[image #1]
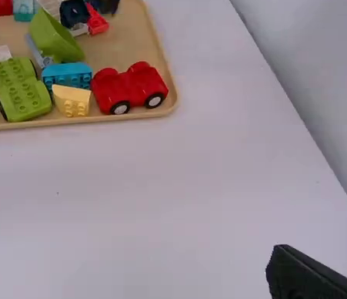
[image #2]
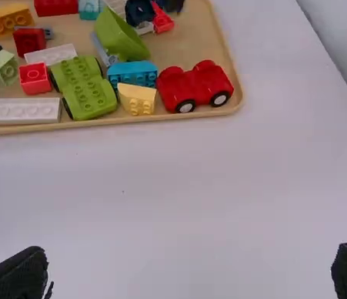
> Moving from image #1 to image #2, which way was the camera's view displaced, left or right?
left
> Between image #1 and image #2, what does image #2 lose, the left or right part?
right
